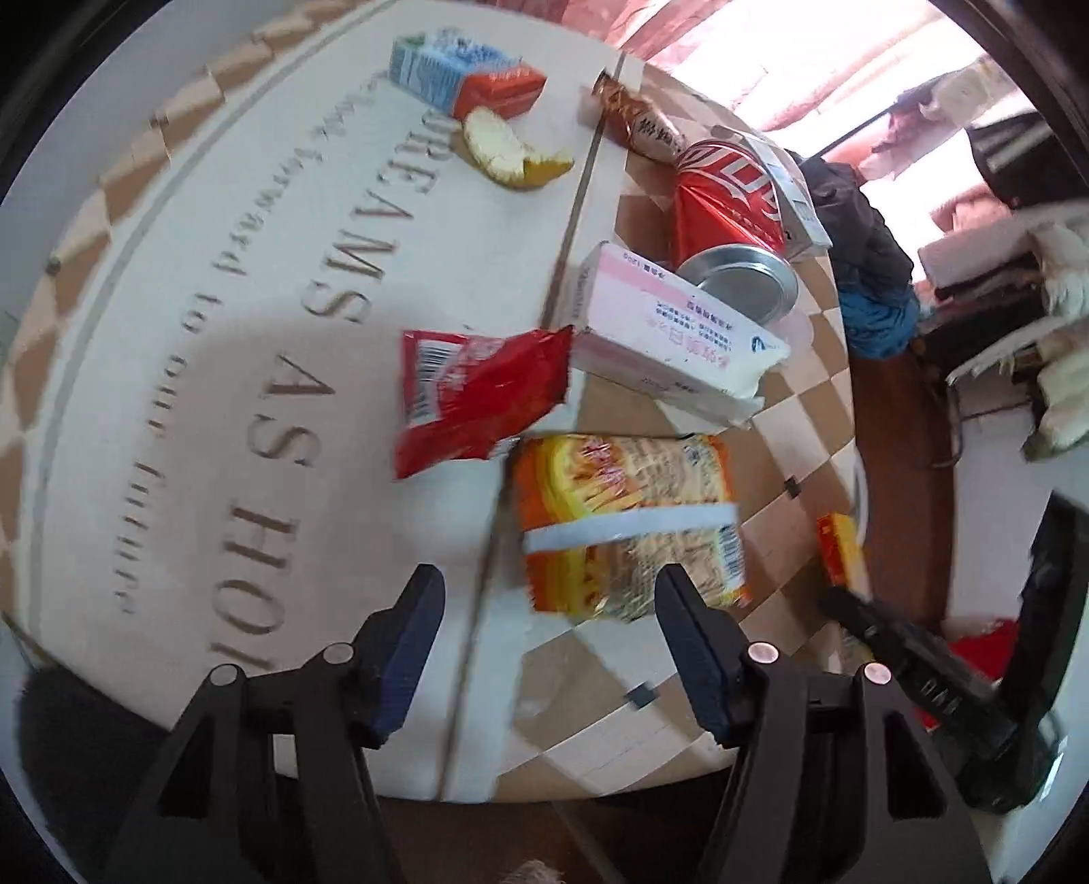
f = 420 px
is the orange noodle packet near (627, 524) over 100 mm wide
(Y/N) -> N
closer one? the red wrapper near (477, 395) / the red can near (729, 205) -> the red wrapper
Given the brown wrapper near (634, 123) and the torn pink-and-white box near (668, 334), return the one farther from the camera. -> the brown wrapper
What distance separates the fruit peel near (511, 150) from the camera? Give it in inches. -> about 6.7 in
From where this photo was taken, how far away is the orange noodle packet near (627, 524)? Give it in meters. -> about 0.146 m
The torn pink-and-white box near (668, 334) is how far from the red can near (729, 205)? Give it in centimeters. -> about 9.5 cm
